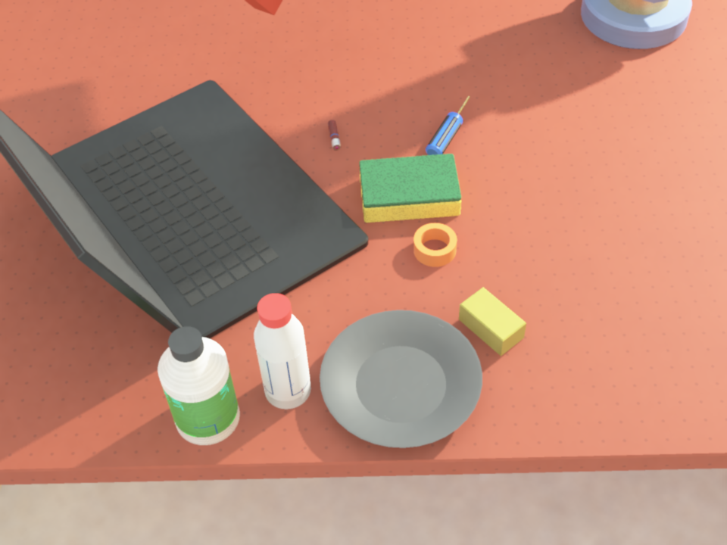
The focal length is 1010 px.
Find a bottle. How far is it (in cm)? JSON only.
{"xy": [198, 387], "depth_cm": 91.1}
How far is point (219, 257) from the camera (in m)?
1.11
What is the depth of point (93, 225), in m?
1.06
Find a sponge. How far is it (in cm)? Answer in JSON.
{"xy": [410, 188], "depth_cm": 114.5}
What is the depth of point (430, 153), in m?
1.21
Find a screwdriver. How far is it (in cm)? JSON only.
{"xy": [445, 132], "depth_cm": 121.2}
